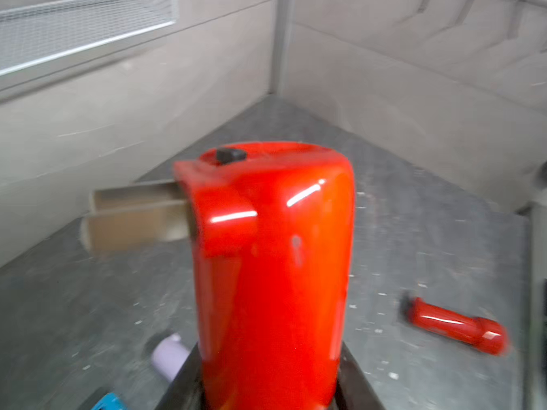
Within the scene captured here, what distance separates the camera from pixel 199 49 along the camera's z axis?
0.54m

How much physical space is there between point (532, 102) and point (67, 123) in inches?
33.71

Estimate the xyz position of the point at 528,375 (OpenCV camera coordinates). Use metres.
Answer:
(0.372, 0.233, 0.410)

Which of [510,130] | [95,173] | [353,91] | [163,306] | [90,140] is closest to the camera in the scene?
[163,306]

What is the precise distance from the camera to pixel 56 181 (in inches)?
17.21

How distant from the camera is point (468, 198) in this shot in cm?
63.1

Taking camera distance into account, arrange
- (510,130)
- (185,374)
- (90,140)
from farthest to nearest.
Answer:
(510,130) > (90,140) > (185,374)

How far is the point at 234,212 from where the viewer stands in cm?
5.0

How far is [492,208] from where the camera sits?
2.032 ft

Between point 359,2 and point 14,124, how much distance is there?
0.69 meters

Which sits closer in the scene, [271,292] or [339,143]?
[271,292]

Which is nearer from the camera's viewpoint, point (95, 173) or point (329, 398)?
point (329, 398)

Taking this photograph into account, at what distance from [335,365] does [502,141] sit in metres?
0.77

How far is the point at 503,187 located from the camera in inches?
26.53

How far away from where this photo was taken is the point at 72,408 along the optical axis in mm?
330

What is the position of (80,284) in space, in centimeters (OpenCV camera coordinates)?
(-29.8, 11.5, 41.9)

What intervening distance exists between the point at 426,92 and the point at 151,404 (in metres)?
0.77

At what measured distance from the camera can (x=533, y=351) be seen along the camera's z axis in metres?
0.43

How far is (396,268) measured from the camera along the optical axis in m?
0.50

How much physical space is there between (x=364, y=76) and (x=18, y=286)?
81.5cm

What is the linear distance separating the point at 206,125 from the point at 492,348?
670 millimetres

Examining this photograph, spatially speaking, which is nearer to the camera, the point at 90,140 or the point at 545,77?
the point at 90,140

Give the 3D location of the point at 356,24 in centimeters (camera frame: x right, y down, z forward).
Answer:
(20.1, -40.9, 64.9)
